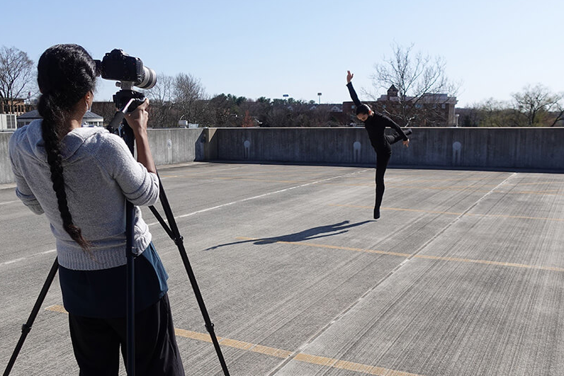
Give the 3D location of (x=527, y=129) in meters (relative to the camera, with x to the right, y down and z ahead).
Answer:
(8.13, -1.91, 21.03)

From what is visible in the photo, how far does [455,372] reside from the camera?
407cm

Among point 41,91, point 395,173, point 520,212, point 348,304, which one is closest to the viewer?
point 41,91

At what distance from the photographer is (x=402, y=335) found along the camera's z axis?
4.72 meters

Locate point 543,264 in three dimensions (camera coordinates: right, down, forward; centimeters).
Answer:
(296, 88, 712)

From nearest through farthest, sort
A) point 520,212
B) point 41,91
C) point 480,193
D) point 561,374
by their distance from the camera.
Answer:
point 41,91, point 561,374, point 520,212, point 480,193

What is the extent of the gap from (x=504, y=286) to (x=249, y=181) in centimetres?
1066

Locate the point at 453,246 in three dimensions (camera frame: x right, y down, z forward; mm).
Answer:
(2198, 764, 8009)

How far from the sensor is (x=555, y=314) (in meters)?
5.31

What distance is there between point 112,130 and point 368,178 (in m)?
14.7

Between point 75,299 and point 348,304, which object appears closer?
point 75,299

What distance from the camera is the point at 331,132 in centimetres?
2368

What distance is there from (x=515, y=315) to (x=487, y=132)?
17447mm

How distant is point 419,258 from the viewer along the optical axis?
24.0 ft

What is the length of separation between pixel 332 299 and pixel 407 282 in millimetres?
1007

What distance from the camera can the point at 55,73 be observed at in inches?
92.2

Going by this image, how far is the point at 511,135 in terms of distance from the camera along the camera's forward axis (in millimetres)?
21260

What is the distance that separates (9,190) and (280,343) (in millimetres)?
11987

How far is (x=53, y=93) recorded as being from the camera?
2.35 m

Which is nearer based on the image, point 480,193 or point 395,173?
point 480,193

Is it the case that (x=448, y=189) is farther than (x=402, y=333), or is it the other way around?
(x=448, y=189)

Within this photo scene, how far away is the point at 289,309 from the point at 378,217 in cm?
504

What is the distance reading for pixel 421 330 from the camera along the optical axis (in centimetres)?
485
